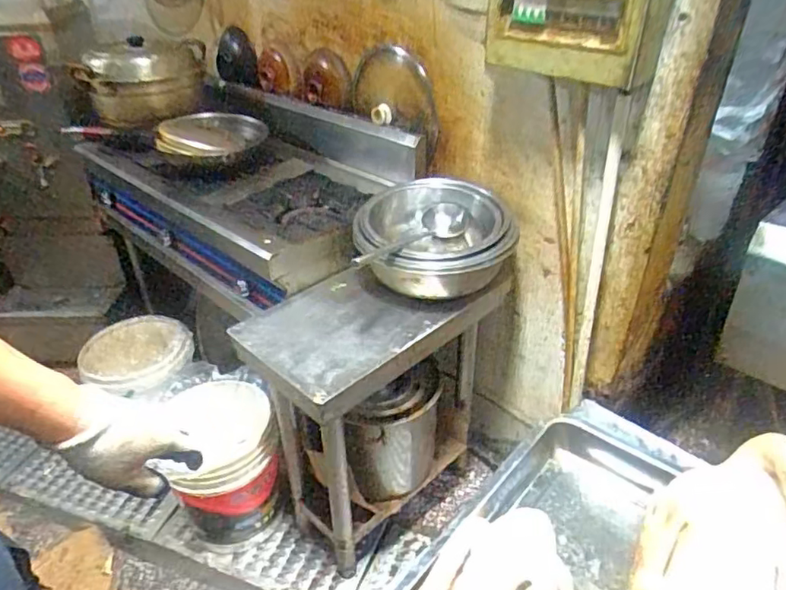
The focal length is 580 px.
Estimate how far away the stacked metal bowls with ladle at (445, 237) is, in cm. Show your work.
Edges: (351, 237), (518, 237)
True size ≈ 37.8 cm
Apparent size = 518 − 351 = 167 px
Depth = focal length × true size / apparent size = 580 × 37.8 / 167 = 131.3 cm
